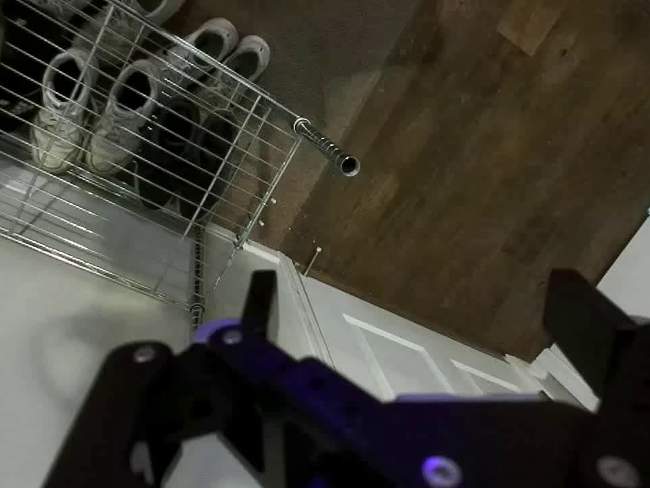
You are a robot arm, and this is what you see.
> How far off is the surface at (521, 52) from whoever took this picture in meters?
~1.46 meters.
> distance camera the surface at (447, 204)
Answer in meters.
~1.63 meters.
> From where the camera sits, does the surface at (56, 310) lie nearer than the surface at (480, 435)? Write 1 for yes and 0 for no.
0
> How much distance separates the camera from the surface at (72, 195) in meters?
~1.04 meters.
